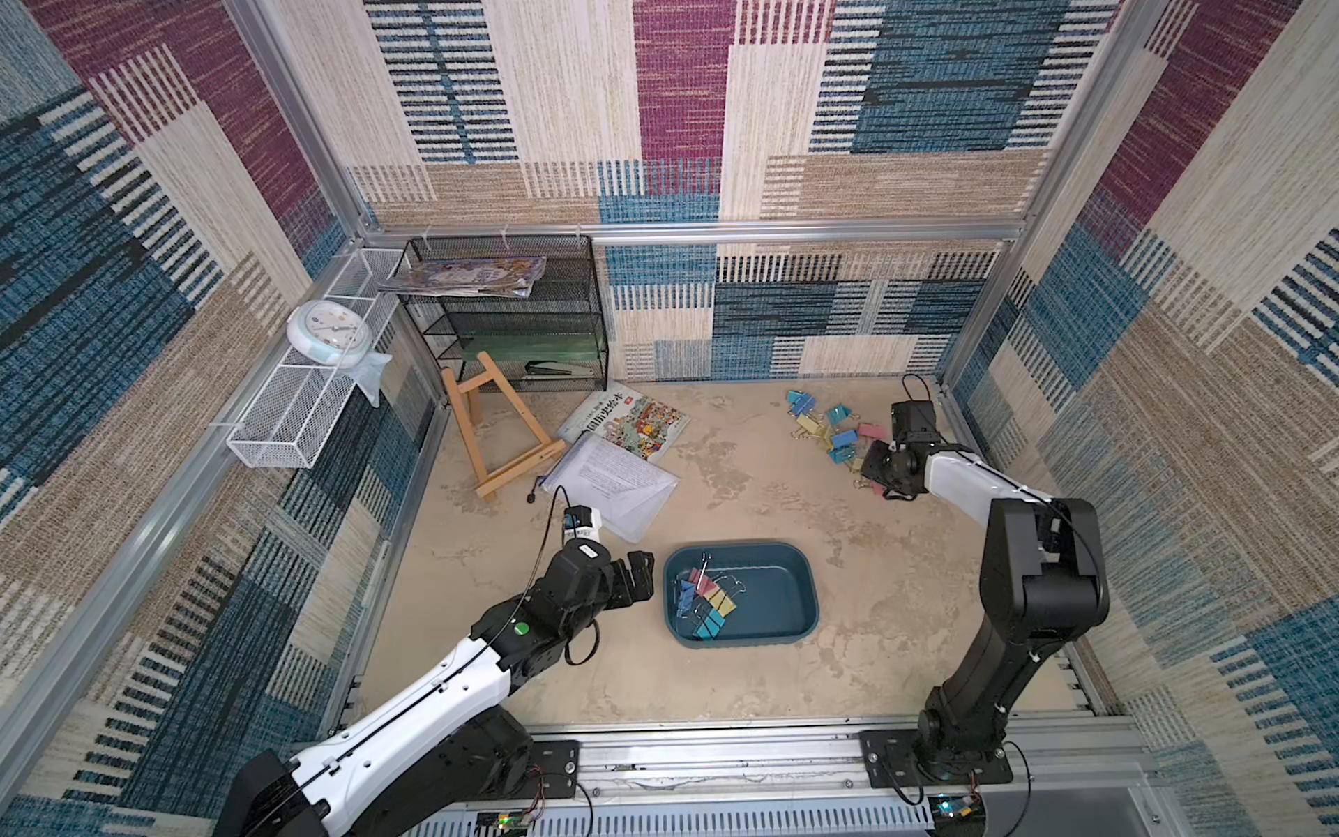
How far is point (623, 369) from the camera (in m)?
1.227
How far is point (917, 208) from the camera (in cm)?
94.7
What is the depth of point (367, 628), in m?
0.934
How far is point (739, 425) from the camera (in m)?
1.145
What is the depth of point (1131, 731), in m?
0.788
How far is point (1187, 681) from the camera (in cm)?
69.7
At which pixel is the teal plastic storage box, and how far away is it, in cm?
(784, 611), 89.3 cm
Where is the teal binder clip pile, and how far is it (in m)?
(840, 412), 1.112 m
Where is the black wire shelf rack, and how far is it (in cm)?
(557, 329), 113.9 cm
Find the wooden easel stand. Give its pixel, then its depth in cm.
(549, 449), 105.0 cm
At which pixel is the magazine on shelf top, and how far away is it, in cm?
(503, 277), 88.7 cm
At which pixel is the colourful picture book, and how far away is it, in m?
(646, 425), 1.139 m
